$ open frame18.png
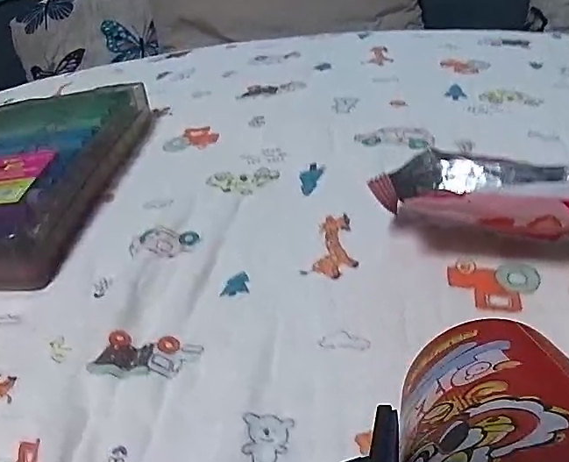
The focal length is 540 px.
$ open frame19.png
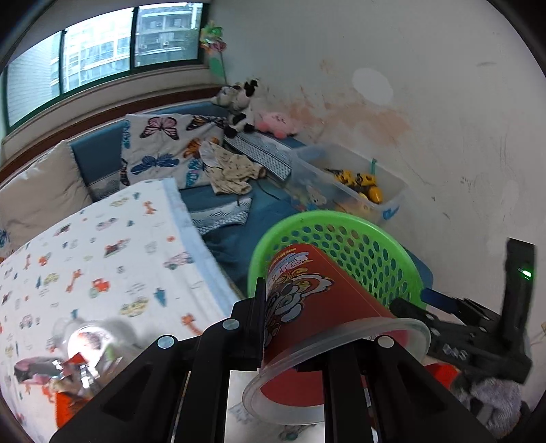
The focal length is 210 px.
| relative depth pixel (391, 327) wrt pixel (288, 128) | -96.7 centimeters |
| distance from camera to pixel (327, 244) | 39.0 centimeters |
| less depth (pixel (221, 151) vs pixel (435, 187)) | pixel (435, 187) |
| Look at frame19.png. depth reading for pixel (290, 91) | 96.7 centimeters |
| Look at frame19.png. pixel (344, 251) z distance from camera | 39.3 centimeters |
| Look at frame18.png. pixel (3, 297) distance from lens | 30.8 centimeters |
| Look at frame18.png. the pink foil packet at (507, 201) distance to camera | 21.5 centimeters |
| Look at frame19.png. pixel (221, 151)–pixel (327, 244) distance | 86.9 centimeters |
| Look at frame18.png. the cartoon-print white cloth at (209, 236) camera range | 31.4 centimeters |
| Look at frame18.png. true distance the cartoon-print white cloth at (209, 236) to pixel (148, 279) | 4.4 centimeters |
